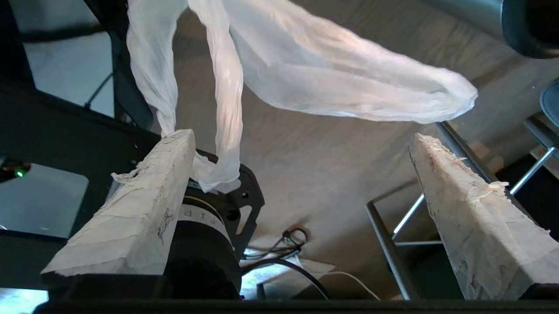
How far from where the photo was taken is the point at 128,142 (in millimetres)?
224

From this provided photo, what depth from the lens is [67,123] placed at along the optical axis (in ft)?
0.678

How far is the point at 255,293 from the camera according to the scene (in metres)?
1.597

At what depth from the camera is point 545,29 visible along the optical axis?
0.340m

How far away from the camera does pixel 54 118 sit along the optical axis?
0.203 metres

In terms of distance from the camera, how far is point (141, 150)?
23.0 centimetres

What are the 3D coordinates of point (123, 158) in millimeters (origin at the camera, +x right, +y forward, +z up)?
(-127, 227, 0)

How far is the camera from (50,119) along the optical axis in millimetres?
202

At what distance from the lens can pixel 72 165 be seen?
22.0 centimetres

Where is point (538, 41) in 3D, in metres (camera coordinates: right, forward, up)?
(0.311, 0.338, 0.142)

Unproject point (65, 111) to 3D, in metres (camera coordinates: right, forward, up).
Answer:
(-0.156, 0.203, 0.034)

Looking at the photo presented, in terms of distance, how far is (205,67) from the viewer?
2.185 ft
